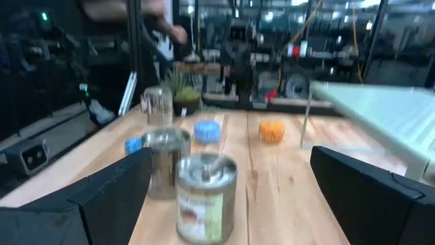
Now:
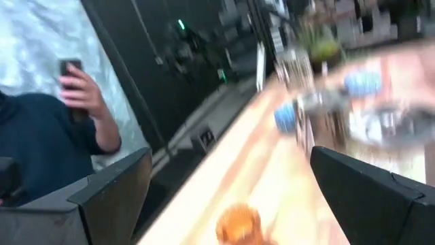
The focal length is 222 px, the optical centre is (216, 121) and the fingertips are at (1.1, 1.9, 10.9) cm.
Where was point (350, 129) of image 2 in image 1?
[180, 170]
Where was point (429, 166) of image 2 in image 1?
[224, 206]
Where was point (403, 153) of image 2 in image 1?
[209, 195]
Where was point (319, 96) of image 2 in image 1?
[166, 136]
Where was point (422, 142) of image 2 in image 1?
[223, 188]
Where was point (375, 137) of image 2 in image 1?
[195, 180]
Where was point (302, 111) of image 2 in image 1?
[148, 146]
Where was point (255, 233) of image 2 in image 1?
out of view
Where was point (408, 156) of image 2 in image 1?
[213, 197]
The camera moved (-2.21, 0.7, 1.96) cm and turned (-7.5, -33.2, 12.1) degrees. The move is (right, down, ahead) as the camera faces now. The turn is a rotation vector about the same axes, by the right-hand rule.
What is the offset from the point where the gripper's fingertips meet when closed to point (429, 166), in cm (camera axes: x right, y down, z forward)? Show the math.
Same point in image 1: (224, 206)
Lens distortion: small
With the camera's turn undone = (224, 206) rotated by (7.5, 33.2, -12.1) degrees = (388, 170)
Parallax in x = 388 - 429 = -41 px
Pixels from centre = 388 - 216 = 172 px
Depth = (focal length * move right - pixels from centre * move ahead) / parallax = (222 * (-2.21) - 172 * 1.96) / (-41) = (-490.62 - 337.12) / (-41) = -827.74 / (-41) = 20.2 cm
Right of the camera: about 19.6 cm
Down from the camera: about 4.1 cm
Offset = (right, down, depth) - fingertips = (19.6, 4.1, 20.2) - (1.1, 1.9, 10.9) = (18.5, 2.2, 9.3) cm
Between the fingers? no
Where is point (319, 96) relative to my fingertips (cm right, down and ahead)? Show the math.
Same point in image 1: (166, 136)
Lens distortion: small, but the shift is too small to rely on once the turn is undone
Depth: about 32.0 cm
Right of the camera: about 15.0 cm
Down from the camera: about -3.6 cm
Offset = (right, down, depth) - fingertips = (15.0, -3.6, 32.0) - (1.1, 1.9, 10.9) = (13.9, -5.5, 21.1) cm
Between the fingers? no
